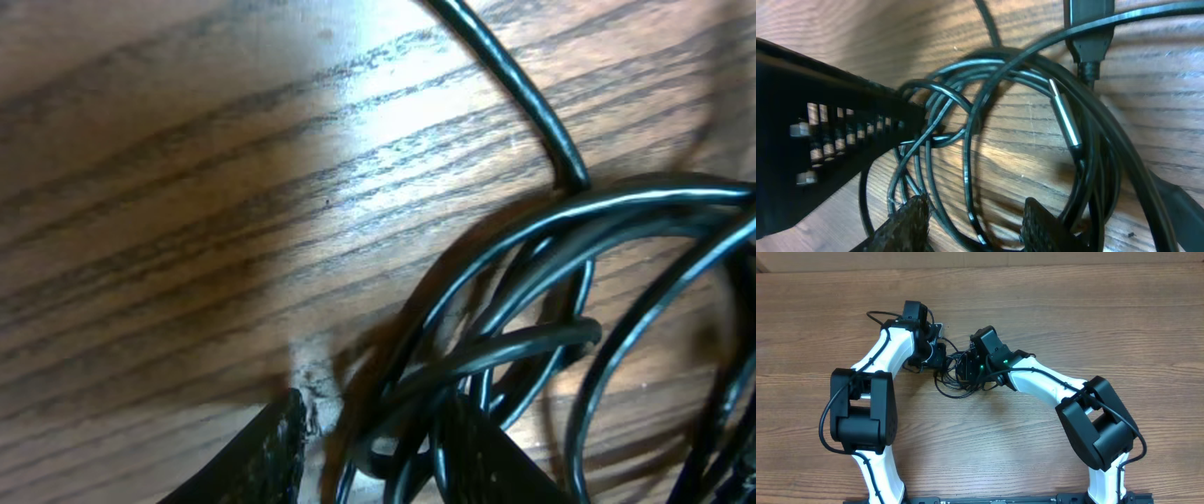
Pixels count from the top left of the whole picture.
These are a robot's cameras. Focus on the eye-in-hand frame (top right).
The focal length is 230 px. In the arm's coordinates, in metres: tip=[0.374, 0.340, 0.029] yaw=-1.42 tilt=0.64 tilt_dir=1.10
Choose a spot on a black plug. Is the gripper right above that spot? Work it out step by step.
Black plug: pixel (1089, 47)
Spot straight below the gripper: (1012, 183)
Error right in the image ≈ 0.037 m
Error up in the image ≈ 0.066 m
Image right, in the arm's axes = (cos(yaw), sin(yaw)) = (cos(-1.42), sin(-1.42)) = (0.150, -0.989)
Image up, in the arm's axes = (-sin(yaw), cos(yaw)) = (0.989, 0.150)
Move = error right × image right + error up × image up = 0.037 × (0.150, -0.989) + 0.066 × (0.989, 0.150) = (0.071, -0.027) m
Target = tip + move = (0.374, 0.340) + (0.071, -0.027) = (0.445, 0.313) m
Length of the move = √(0.071² + (-0.027)²) = 0.076 m
Lined up (within 0.02 m)? 0.076 ≥ 0.02, so no
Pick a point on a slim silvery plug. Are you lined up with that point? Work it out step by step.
Slim silvery plug: pixel (1063, 111)
Spot straight below the gripper: (1012, 183)
Error right in the image ≈ 0.028 m
Error up in the image ≈ 0.040 m
Image right, in the arm's axes = (cos(yaw), sin(yaw)) = (cos(-1.42), sin(-1.42)) = (0.150, -0.989)
Image up, in the arm's axes = (-sin(yaw), cos(yaw)) = (0.989, 0.150)
Move = error right × image right + error up × image up = 0.028 × (0.150, -0.989) + 0.040 × (0.989, 0.150) = (0.044, -0.022) m
Target = tip + move = (0.374, 0.340) + (0.044, -0.022) = (0.418, 0.318) m
Length of the move = √(0.044² + (-0.022)²) = 0.049 m
Lined up (within 0.02 m)? 0.049 ≥ 0.02, so no
